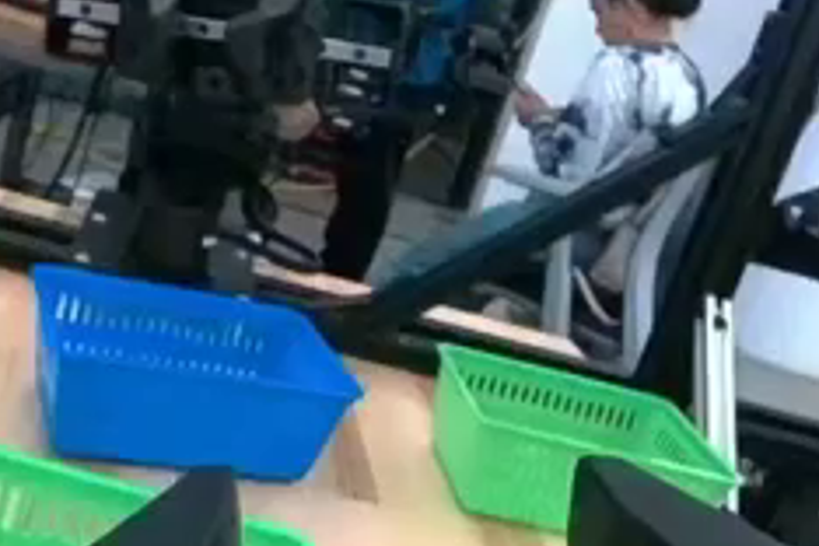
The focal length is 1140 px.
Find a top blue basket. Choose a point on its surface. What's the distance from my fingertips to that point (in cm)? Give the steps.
Where the fingertips would meet: pixel (403, 514), depth: about 11.0 cm
Top blue basket: pixel (190, 376), depth: about 52.5 cm
Forward = object depth - fingertip depth = 52.5 - 11.0 = 41.5 cm
Right of the fingertips: about -6.0 cm
Down from the fingertips: about 0.9 cm
Total distance = sqrt(forward^2 + right^2 + down^2) = sqrt(41.5^2 + (-6.0)^2 + 0.9^2) = 41.9 cm
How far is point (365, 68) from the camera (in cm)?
60.5
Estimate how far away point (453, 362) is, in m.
0.665
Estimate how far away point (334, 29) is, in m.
0.616
